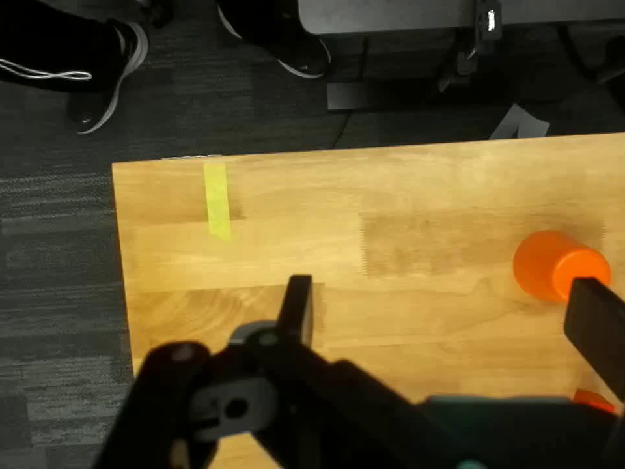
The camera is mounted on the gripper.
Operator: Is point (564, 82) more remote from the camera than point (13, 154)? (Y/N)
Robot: N.
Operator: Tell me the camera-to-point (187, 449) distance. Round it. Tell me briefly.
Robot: Roughly 9 cm from the viewpoint.
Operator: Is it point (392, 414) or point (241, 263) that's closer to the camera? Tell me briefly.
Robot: I'd say point (392, 414).
